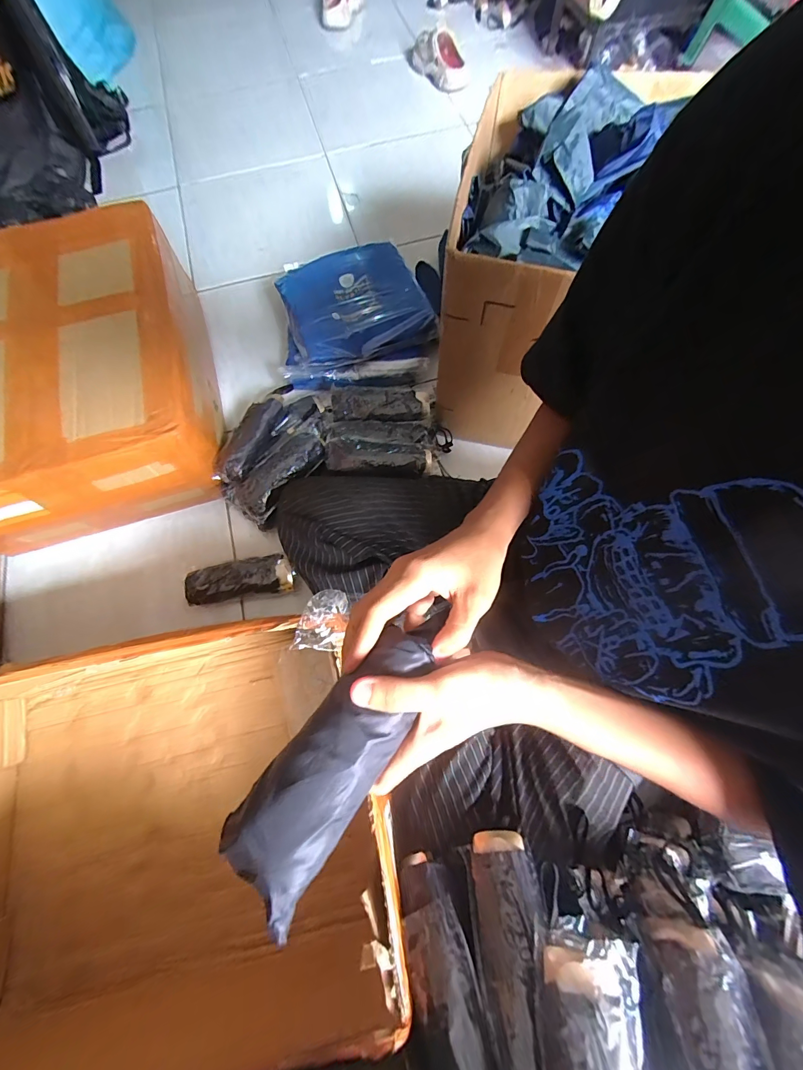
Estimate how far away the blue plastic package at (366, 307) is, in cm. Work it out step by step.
Opposite edges: (286, 315), (437, 315)
Real size ~ 30.7 cm
Size in pixels = 437 - 286 = 151 px
Focal length ~ 380 px
Distance from the camera = focal length * real size / size in pixels = 380 * 30.7 / 151 = 77.3 cm
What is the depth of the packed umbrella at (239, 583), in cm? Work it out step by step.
Opposite edges: (184, 589), (292, 570)
Real size ~ 18.1 cm
Size in pixels = sqrt((292 - 184)**2 + (589 - 570)**2) = 110 px
Distance from the camera = focal length * real size / size in pixels = 380 * 18.1 / 110 = 62.5 cm
